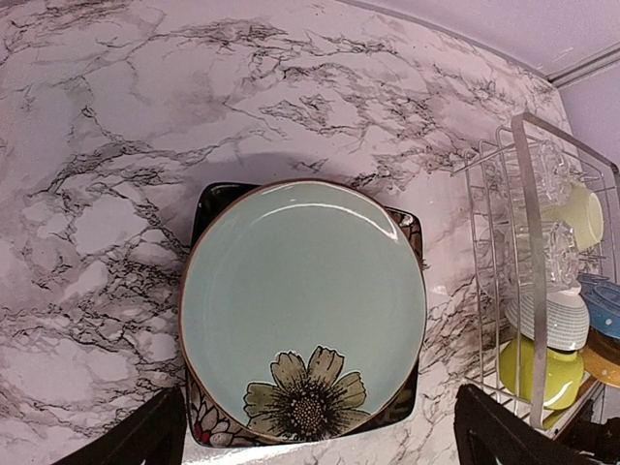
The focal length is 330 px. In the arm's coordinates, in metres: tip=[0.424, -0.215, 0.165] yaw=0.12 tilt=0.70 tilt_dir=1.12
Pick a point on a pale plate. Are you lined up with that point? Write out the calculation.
Pale plate: pixel (304, 266)
Spot straight below the gripper: (239, 345)
Error right in the image ≈ 0.048 m
Error up in the image ≈ 0.056 m
Image right, in the arm's axes = (cos(yaw), sin(yaw)) = (cos(0.12), sin(0.12)) = (0.993, 0.120)
Image up, in the arm's axes = (-sin(yaw), cos(yaw)) = (-0.120, 0.993)
Move = error right * image right + error up * image up = 0.048 * (0.993, 0.120) + 0.056 * (-0.120, 0.993) = (0.041, 0.061) m
Target = tip + move = (0.424, -0.215) + (0.041, 0.061) = (0.465, -0.154) m
Distance to move = sqrt(0.041^2 + 0.061^2) = 0.073 m
Lined up (within 0.02 m)? 0.073 >= 0.02, so no
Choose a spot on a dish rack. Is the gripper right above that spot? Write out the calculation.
Dish rack: pixel (528, 131)
Spot straight below the gripper: (239, 345)
Error right in the image ≈ 0.249 m
Error up in the image ≈ 0.179 m
Image right, in the arm's axes = (cos(yaw), sin(yaw)) = (cos(0.12), sin(0.12)) = (0.993, 0.120)
Image up, in the arm's axes = (-sin(yaw), cos(yaw)) = (-0.120, 0.993)
Move = error right * image right + error up * image up = 0.249 * (0.993, 0.120) + 0.179 * (-0.120, 0.993) = (0.226, 0.208) m
Target = tip + move = (0.424, -0.215) + (0.226, 0.208) = (0.650, -0.007) m
Distance to move = sqrt(0.226^2 + 0.208^2) = 0.307 m
Lined up (within 0.02 m)? 0.307 >= 0.02, so no
